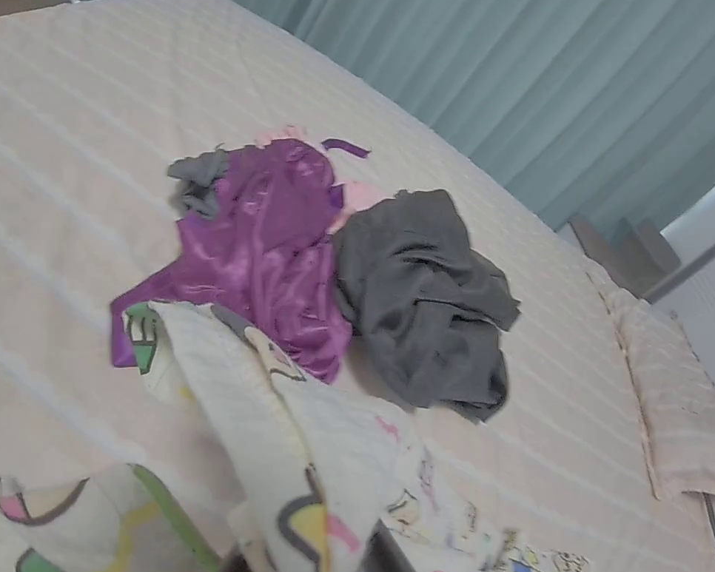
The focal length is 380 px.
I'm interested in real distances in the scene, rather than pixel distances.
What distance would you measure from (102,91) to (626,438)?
1.136 meters

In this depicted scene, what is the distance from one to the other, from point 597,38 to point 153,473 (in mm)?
1692

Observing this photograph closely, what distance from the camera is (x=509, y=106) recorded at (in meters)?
1.353

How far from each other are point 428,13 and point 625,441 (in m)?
1.421

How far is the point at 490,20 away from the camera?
1173mm

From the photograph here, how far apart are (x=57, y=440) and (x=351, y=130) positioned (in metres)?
0.772

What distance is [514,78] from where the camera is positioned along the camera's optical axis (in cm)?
128.2

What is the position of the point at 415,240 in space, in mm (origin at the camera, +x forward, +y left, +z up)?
(421, -64, 50)

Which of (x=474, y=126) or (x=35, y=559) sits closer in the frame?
(x=35, y=559)

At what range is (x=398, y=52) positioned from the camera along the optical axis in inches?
51.62

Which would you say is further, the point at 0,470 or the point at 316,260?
the point at 316,260

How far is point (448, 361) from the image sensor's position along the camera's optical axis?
424mm

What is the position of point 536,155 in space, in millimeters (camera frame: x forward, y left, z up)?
(1447, -728, 524)

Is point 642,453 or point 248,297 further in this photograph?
point 642,453

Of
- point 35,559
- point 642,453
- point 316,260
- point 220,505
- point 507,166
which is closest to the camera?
point 35,559

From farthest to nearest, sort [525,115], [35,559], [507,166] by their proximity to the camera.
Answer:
[507,166]
[525,115]
[35,559]

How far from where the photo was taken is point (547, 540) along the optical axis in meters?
0.409

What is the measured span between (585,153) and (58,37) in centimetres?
171.2

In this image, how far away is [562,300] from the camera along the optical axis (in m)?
0.907

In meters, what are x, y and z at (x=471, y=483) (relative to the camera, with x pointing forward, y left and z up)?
(0.400, -0.132, -0.222)

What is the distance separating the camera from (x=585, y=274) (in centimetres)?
116.7

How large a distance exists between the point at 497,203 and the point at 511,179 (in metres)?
0.562

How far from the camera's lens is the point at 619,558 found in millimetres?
464
